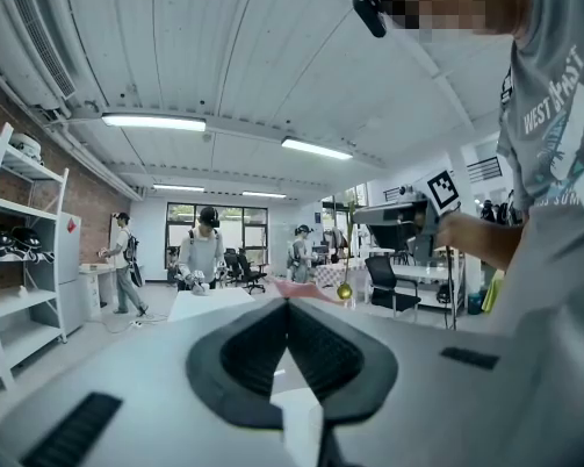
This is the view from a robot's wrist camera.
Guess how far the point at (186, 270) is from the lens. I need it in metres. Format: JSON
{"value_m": 1.46}
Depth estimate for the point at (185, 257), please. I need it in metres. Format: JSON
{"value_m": 1.52}
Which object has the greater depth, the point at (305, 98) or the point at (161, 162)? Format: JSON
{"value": "point at (161, 162)"}
